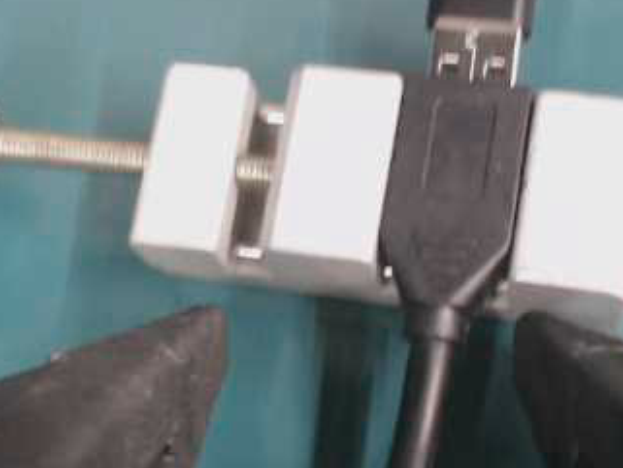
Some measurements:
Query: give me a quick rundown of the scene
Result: A white vise-like fixture with a threaded rod holds a black USB cable connector upright over a teal surface. A shiny USB plug with a black body meets it at the top, and the cable runs down out of frame. Two dark gripper fingers show at the lower left and lower right.
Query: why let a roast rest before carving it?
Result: Resting helps the meat hold on to its juices when it's cut.
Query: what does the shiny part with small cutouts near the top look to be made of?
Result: Metal
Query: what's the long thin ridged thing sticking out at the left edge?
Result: A threaded rod or screw
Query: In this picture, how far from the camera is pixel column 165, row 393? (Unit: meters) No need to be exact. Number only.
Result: 0.14
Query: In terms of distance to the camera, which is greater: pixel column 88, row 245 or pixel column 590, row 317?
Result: pixel column 88, row 245
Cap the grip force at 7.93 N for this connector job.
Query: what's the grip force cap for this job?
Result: The grip force cap is 7.93 N.
